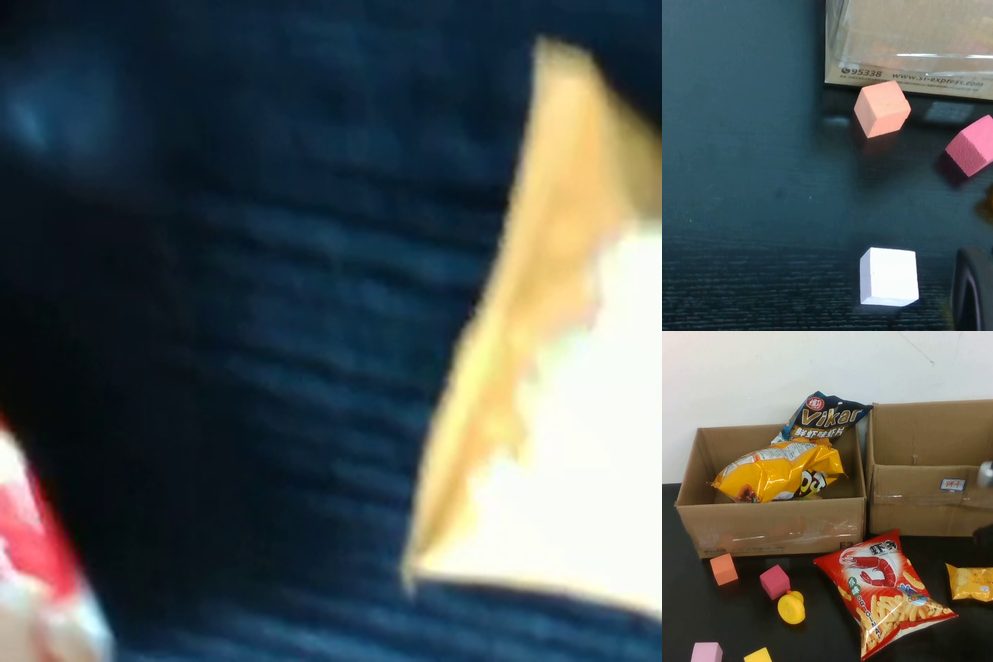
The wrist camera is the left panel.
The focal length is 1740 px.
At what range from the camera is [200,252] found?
251 mm

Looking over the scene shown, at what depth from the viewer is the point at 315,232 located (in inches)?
9.79

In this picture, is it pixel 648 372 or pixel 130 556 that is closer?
pixel 648 372

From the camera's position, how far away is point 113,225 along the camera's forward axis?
0.252m

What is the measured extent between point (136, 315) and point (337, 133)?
39 millimetres

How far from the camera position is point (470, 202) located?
0.243 meters

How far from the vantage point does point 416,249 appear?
0.246 m

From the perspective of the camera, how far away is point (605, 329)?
0.678 feet

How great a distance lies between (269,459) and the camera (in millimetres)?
252

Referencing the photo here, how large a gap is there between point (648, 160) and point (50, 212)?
8.9 centimetres

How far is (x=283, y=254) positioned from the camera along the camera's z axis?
24.9 cm

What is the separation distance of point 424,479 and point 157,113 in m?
0.067

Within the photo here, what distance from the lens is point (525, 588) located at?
24.7 cm

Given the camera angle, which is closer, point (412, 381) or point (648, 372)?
point (648, 372)

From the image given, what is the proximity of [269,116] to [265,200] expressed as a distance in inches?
0.47

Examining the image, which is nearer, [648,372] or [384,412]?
[648,372]

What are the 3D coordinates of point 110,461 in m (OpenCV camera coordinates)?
(-0.032, 0.019, 0.255)

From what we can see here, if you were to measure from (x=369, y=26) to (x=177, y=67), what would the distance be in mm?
28

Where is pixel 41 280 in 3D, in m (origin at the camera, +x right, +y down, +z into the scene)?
(-0.042, -0.007, 0.254)

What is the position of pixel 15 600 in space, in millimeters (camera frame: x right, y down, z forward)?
(-39, 33, 214)
